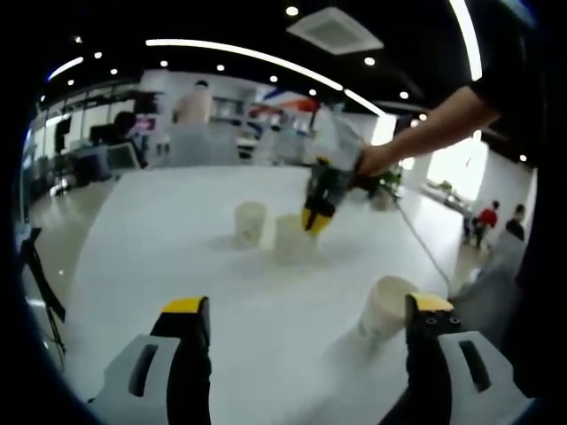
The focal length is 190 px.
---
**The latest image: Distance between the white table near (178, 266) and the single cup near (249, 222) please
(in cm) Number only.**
17.2

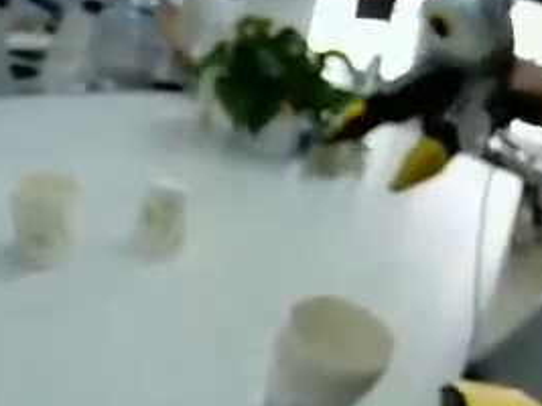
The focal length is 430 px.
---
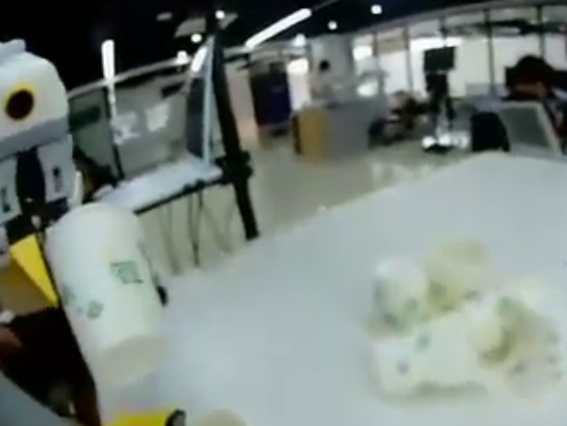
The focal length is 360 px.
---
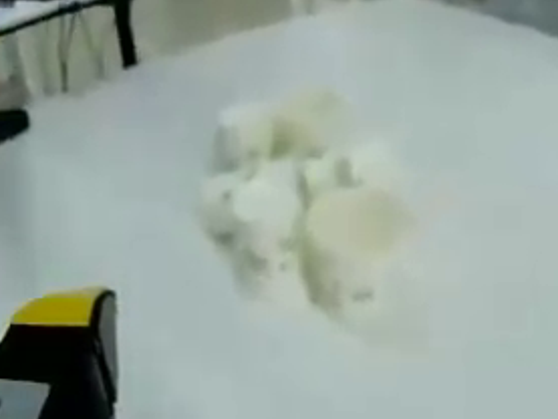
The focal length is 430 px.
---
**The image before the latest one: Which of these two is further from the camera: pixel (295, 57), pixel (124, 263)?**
pixel (295, 57)

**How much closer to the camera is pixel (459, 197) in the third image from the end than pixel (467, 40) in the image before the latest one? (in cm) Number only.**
395.0

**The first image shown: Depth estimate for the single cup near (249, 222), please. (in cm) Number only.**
37.9

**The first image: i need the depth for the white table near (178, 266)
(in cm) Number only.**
28.1

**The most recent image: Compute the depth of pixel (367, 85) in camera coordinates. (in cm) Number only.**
62.7

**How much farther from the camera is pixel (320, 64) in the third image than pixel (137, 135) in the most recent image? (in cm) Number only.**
534.2

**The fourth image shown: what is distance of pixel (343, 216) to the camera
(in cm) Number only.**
29.8

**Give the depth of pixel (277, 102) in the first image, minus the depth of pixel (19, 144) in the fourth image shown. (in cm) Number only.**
432.5

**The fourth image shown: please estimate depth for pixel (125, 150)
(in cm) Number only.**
51.8

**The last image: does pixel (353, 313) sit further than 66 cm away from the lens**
nope

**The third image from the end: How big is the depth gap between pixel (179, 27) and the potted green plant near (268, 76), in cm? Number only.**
73.7

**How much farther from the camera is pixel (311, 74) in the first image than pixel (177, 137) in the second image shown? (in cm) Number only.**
229.1

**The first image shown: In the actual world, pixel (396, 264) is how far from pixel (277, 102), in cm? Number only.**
578.3

